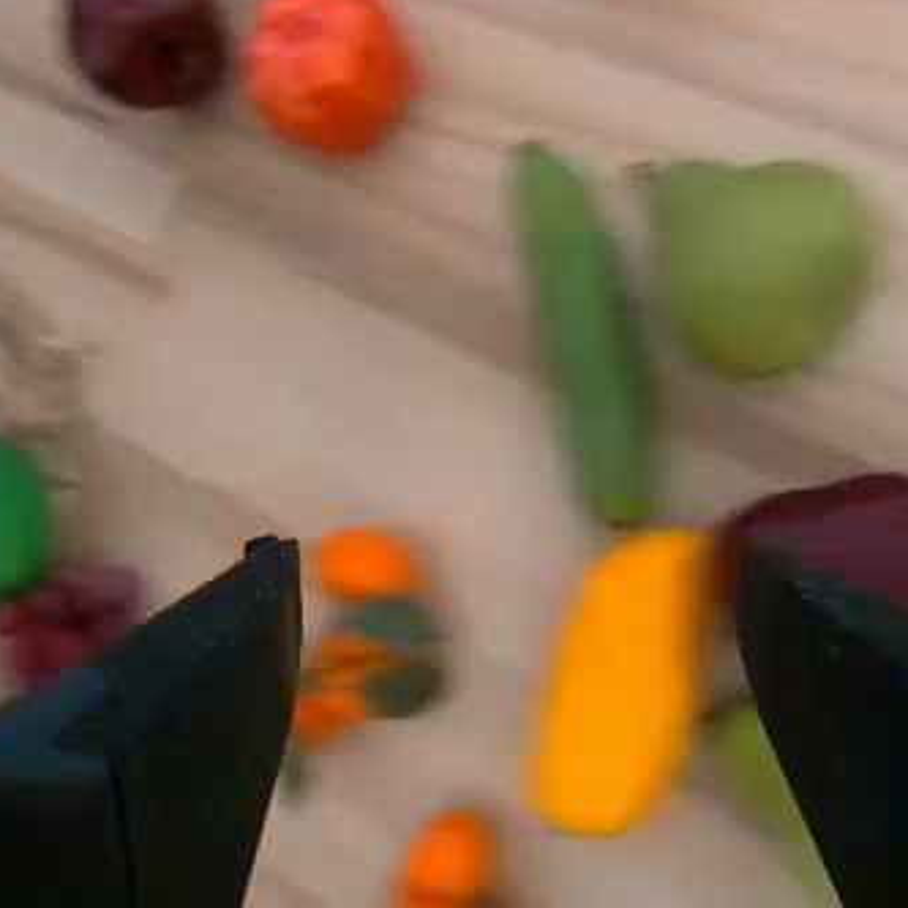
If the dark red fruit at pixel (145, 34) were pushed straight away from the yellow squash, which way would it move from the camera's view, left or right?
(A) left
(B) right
(A) left
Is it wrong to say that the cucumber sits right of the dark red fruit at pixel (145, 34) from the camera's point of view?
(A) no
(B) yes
(A) no
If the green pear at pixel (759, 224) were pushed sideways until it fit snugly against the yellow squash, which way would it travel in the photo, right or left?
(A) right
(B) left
(B) left
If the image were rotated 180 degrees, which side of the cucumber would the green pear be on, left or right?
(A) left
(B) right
(A) left
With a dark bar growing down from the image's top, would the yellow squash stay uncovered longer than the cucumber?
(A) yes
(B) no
(A) yes
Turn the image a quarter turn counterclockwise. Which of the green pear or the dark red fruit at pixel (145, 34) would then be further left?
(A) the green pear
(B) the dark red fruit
(B) the dark red fruit
